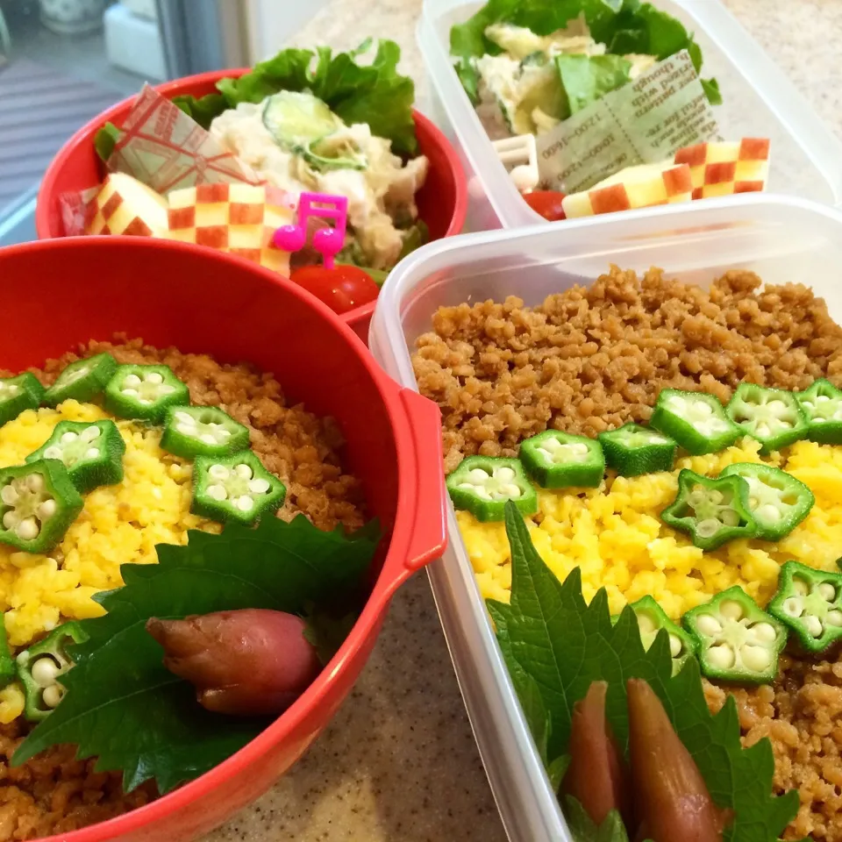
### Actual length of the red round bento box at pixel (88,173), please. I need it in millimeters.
Somewhere around 113 mm.

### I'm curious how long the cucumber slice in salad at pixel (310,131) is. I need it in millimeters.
About 34 mm, I think.

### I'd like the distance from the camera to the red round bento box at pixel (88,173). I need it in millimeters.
The red round bento box at pixel (88,173) sits about 347 mm away.

